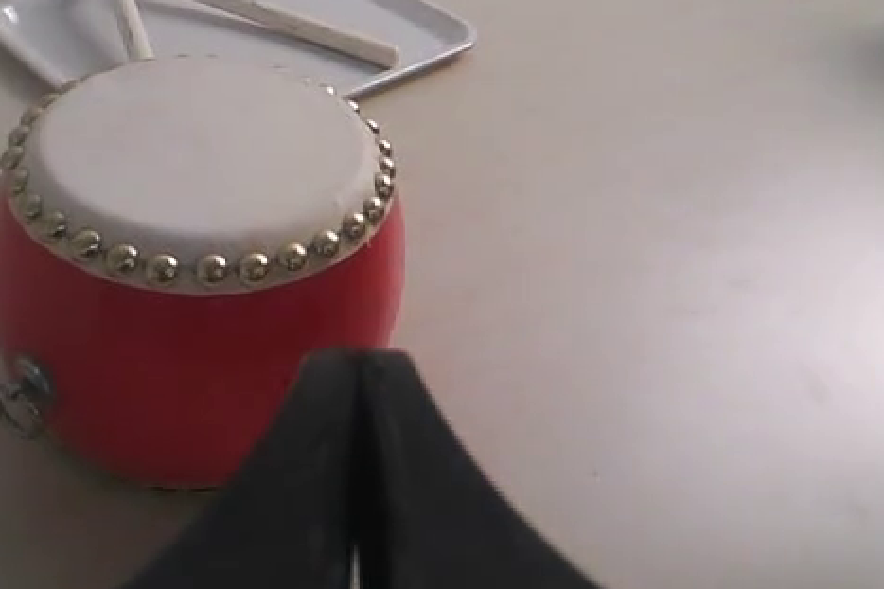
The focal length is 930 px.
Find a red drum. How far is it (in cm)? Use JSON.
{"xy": [194, 235], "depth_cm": 25.5}
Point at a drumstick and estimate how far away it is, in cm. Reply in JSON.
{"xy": [281, 21], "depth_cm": 57.5}
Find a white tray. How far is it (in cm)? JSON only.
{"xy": [63, 33], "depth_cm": 55.5}
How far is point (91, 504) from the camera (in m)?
0.304
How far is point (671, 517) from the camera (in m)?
0.324
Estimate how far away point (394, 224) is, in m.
0.298
